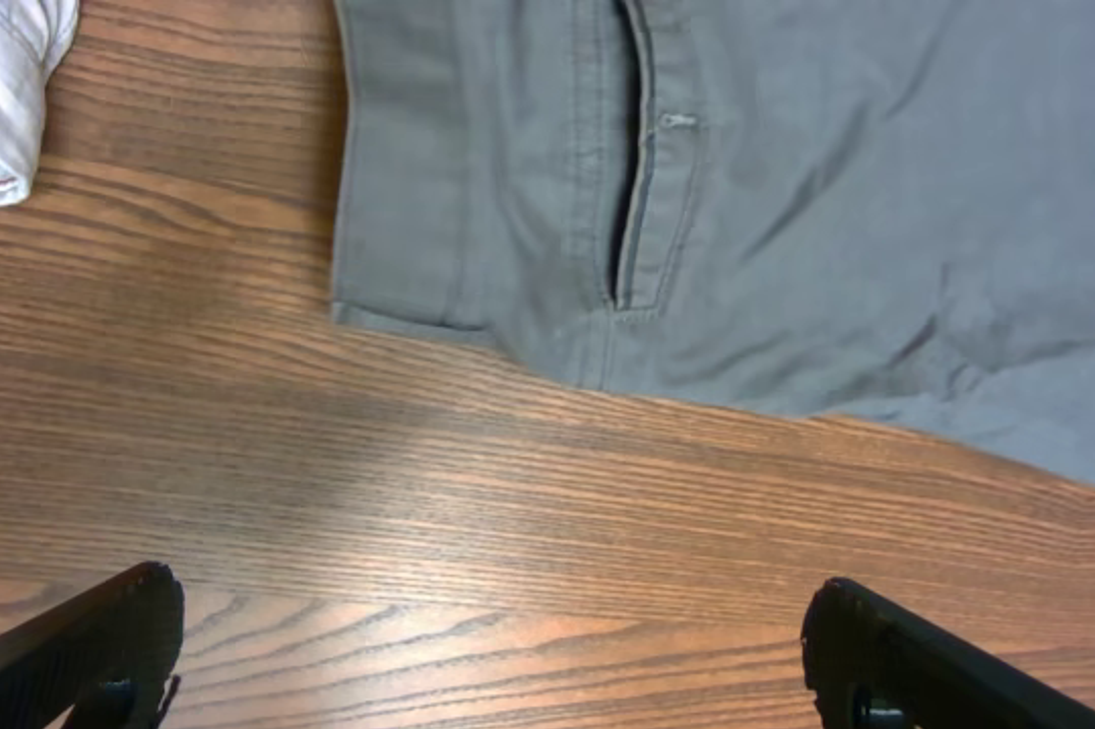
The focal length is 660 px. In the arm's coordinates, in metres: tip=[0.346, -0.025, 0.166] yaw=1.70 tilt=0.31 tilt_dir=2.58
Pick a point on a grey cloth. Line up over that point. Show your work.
Grey cloth: at (777, 206)
Where the gripper would land: (408, 359)
Error right in the picture ≈ 0.155 m
Error up in the picture ≈ 0.062 m
Picture right, in the arm's axes = (cos(yaw), sin(yaw)) = (cos(1.70), sin(1.70)) = (-0.129, 0.992)
Picture up, in the arm's axes = (-sin(yaw), cos(yaw)) = (-0.992, -0.129)
Move = error right × picture right + error up × picture up = 0.155 × (-0.129, 0.992) + 0.062 × (-0.992, -0.129) = (-0.081, 0.146) m
Target = tip + move = (0.346, -0.025) + (-0.081, 0.146) = (0.265, 0.121) m
Length of the move = √((-0.081)² + 0.146²) = 0.167 m
Lined up to begin with (within 0.02 m)? 0.167 ≥ 0.02, so no
